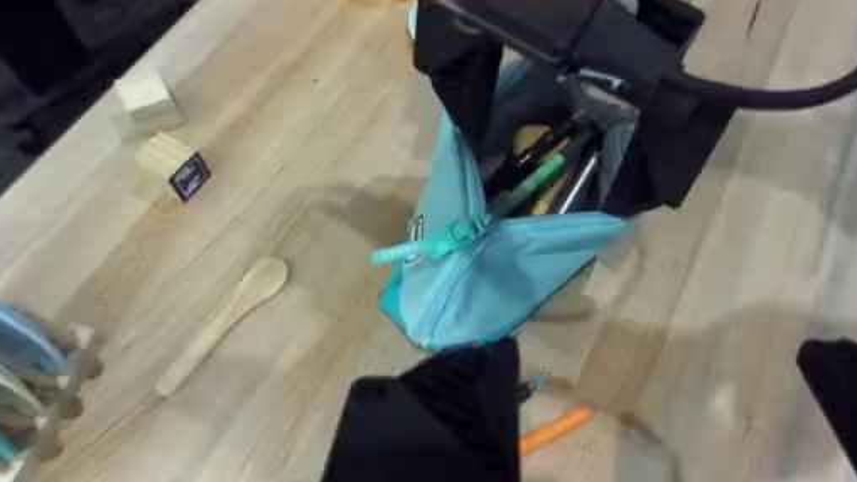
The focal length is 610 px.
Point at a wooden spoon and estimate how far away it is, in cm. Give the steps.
Pixel: (262, 283)
Edges: (155, 389), (282, 261)
Apparent size = sqrt((282 - 155)^2 + (389 - 261)^2) = 180 px
True size: about 11.1 cm
Distance from the camera = focal length * true size / apparent size = 610 * 11.1 / 180 = 37.6 cm
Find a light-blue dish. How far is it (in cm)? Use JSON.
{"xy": [17, 341], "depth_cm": 31.0}
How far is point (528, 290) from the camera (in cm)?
40.5
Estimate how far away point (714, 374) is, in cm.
43.5
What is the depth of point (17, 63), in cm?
123.1
